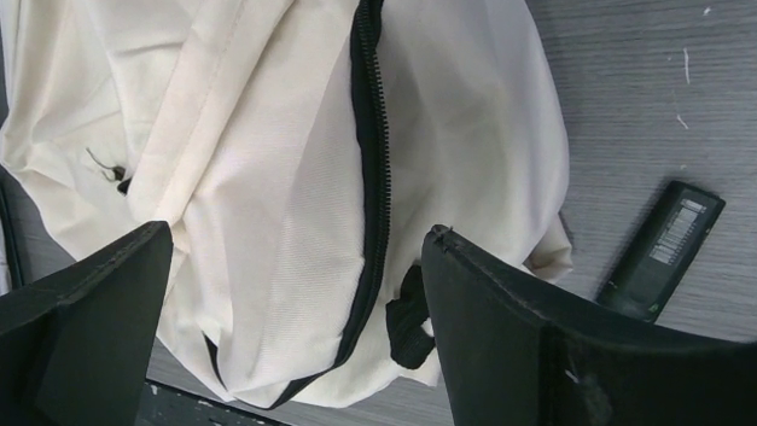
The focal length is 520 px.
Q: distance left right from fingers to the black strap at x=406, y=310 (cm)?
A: Right by 5.5 centimetres
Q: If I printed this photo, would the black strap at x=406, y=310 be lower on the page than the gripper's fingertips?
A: Yes
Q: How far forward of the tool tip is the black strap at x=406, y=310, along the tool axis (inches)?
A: 1.3 inches
